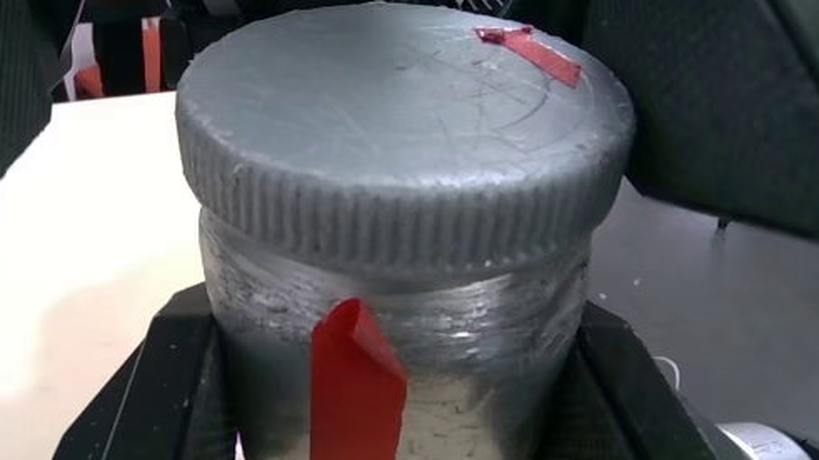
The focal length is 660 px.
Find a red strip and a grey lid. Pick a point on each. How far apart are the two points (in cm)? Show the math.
Red strip: at (357, 377), depth ≈ 6.2 cm
Grey lid: at (362, 137), depth ≈ 6.0 cm
Offset across the image ≈ 2.2 cm
Depth offset = 6.2 − 6.0 = 0.2 cm
Straight-line distance = √(offset across the image² + depth offset²) = √(2.2² + 0.2²) = 2.2 cm
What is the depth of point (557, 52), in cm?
7.3
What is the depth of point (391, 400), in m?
0.063
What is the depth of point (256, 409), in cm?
7.5
